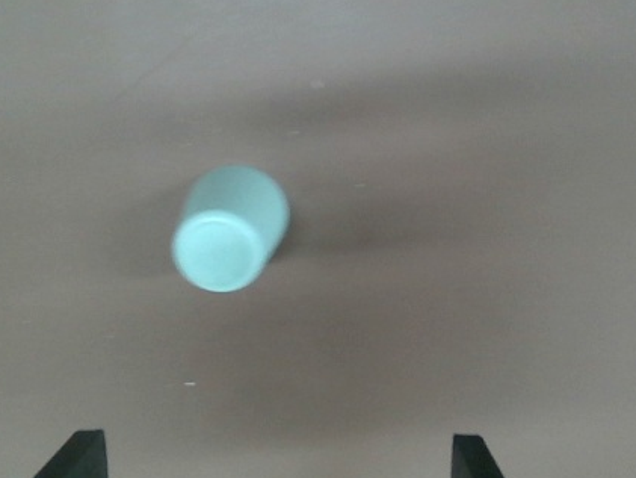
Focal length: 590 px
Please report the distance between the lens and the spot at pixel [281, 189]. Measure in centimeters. about 44.1 centimetres
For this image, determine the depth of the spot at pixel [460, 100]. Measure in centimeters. about 41.4 centimetres
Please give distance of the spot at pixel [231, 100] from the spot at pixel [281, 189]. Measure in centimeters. about 7.4 centimetres
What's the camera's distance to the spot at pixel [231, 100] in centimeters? about 41.8 centimetres
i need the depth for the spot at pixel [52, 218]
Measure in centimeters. about 45.3 centimetres
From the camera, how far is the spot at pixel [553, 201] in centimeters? about 44.0 centimetres
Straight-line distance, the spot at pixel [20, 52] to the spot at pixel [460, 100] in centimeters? about 31.2 centimetres
